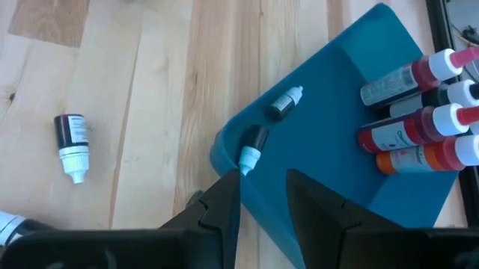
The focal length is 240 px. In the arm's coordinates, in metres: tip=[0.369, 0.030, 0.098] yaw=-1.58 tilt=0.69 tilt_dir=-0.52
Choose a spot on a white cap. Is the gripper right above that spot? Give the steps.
White cap: pixel (444, 71)
Where the gripper would land: (203, 184)
Gap right in the image ≈ 0.204 m
Gap up in the image ≈ 0.104 m
Image right, in the arm's axes = (cos(yaw), sin(yaw)) = (cos(-1.58), sin(-1.58)) = (-0.009, -1.000)
Image up, in the arm's axes = (-sin(yaw), cos(yaw)) = (1.000, -0.009)
Move = gap right × image right + gap up × image up = 0.204 × (-0.009, -1.000) + 0.104 × (1.000, -0.009) = (0.102, -0.205) m
Target = tip + move = (0.369, 0.030) + (0.102, -0.205) = (0.471, -0.175) m
Distance to move = √(0.102² + (-0.205)²) = 0.229 m
Lined up (within 0.02 m)? 0.229 ≥ 0.02, so no
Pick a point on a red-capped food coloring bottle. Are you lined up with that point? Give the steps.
Red-capped food coloring bottle: pixel (423, 127)
Where the gripper would land: (203, 184)
Gap right in the image ≈ 0.186 m
Gap up in the image ≈ 0.052 m
Image right, in the arm's axes = (cos(yaw), sin(yaw)) = (cos(-1.58), sin(-1.58)) = (-0.009, -1.000)
Image up, in the arm's axes = (-sin(yaw), cos(yaw)) = (1.000, -0.009)
Move = gap right × image right + gap up × image up = 0.186 × (-0.009, -1.000) + 0.052 × (1.000, -0.009) = (0.050, -0.186) m
Target = tip + move = (0.369, 0.030) + (0.050, -0.186) = (0.419, -0.156) m
Distance to move = √(0.050² + (-0.186)²) = 0.193 m
Lined up (within 0.02 m)? 0.193 ≥ 0.02, so no
